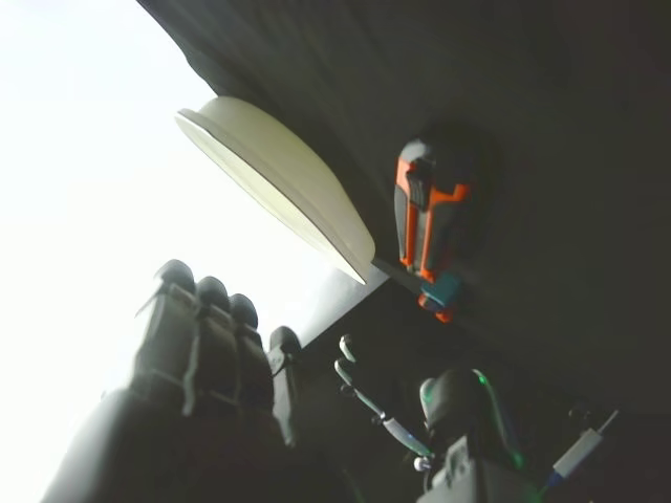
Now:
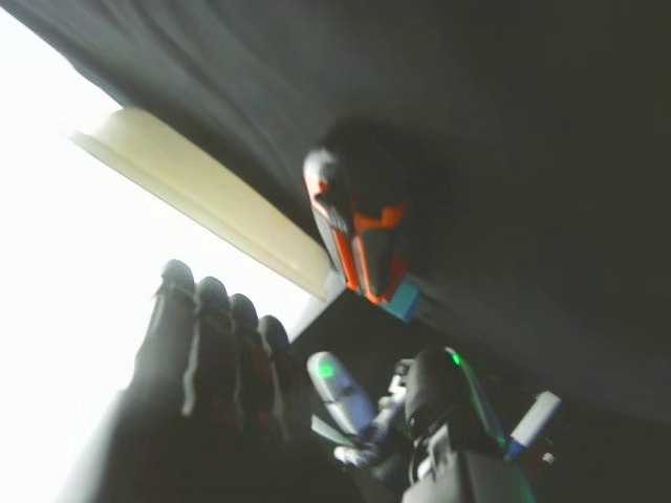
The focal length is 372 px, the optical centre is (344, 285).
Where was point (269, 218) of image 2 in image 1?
[338, 199]
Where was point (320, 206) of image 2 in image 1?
[405, 182]
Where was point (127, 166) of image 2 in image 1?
[232, 140]
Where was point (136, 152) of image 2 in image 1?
[239, 130]
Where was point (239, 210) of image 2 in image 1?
[315, 188]
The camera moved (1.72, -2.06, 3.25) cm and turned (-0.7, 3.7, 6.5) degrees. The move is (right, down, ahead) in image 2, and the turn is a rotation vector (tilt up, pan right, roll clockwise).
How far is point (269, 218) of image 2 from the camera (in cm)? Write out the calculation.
In image 1: (338, 199)
Lens distortion: small
Without the rotation = (338, 199) rotated by (0.7, -3.7, -6.5) degrees = (304, 196)
Shift in x = 304 − 269 = 35 px
Pixels from centre = 304 − 344 = -40 px
Depth = (focal length × move right − pixels from centre × move ahead) / shift = (372 × 1.72 − (-40) × 3.25) / 35 = (639.84 − (-130)) / 35 = 769.84 / 35 = 22.0 cm
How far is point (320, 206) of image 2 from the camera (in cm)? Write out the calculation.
In image 1: (405, 182)
Lens distortion: small
Without the rotation = (405, 182) rotated by (0.7, -3.7, -6.5) degrees = (369, 173)
Shift in x = 369 − 320 = 49 px
Pixels from centre = 369 − 344 = 25 px
Depth = (focal length × move right − pixels from centre × move ahead) / shift = (372 × 1.72 − 25 × 3.25) / 49 = (639.84 − 81.25) / 49 = 558.59 / 49 = 11.4 cm
